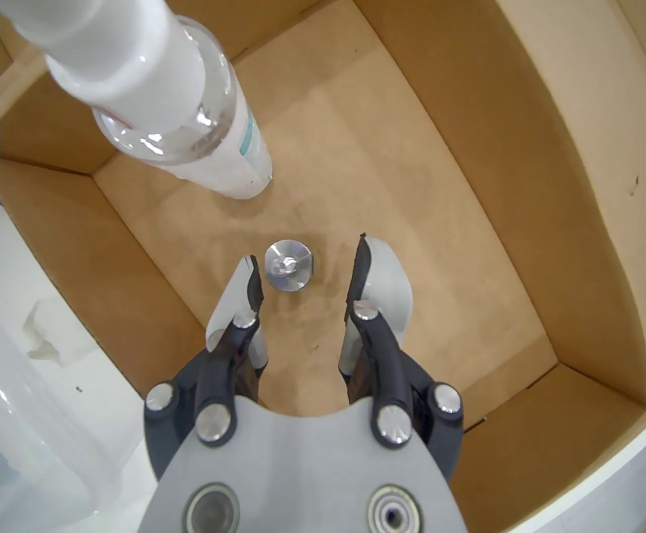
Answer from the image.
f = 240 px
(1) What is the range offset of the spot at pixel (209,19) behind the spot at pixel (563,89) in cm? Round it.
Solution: 2 centimeters
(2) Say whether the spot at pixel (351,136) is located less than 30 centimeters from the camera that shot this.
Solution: Yes
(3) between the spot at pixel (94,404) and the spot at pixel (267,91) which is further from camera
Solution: The spot at pixel (94,404)
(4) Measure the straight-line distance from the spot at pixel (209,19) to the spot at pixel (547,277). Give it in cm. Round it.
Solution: 24 centimeters
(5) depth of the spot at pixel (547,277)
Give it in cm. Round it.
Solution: 14 centimeters
